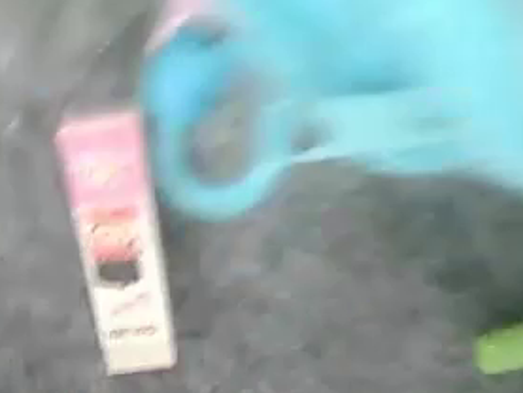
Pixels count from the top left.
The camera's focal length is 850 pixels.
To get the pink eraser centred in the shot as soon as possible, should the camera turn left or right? left
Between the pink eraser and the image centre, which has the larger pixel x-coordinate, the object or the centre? the centre
